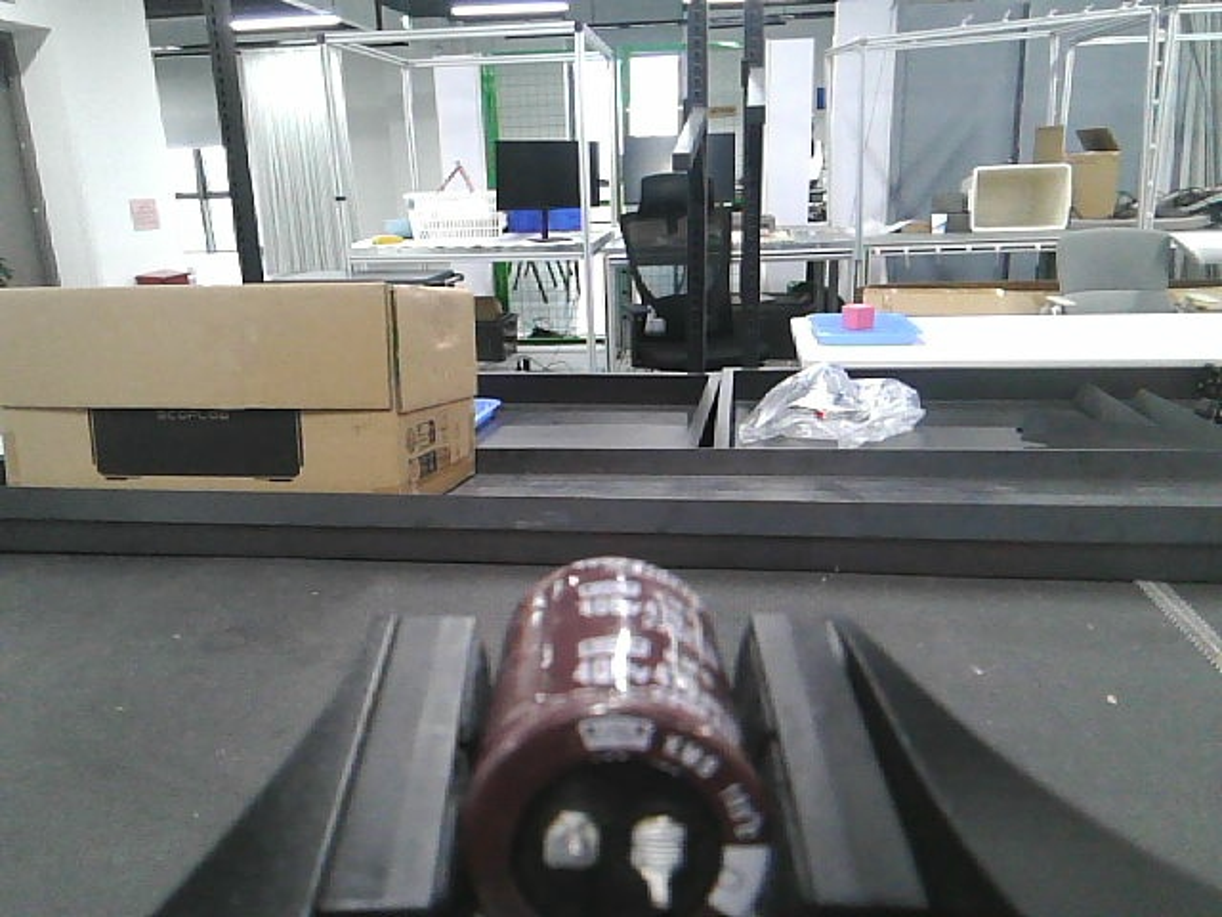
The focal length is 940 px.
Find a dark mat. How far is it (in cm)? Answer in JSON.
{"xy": [191, 688], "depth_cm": 75.5}
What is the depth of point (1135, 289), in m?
2.533
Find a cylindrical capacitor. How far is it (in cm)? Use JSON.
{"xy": [613, 728], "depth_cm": 8.8}
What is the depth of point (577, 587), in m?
0.113
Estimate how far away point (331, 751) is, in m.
0.087
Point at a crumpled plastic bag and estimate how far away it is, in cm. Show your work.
Position in the image: (831, 405)
Edge pixels: (757, 405), (921, 405)
Apparent span = 921 - 757 = 164 px
Actual span: about 25.1 cm
Distance from the camera = focal length * actual span / apparent span = 940 * 25.1 / 164 = 143.9 cm
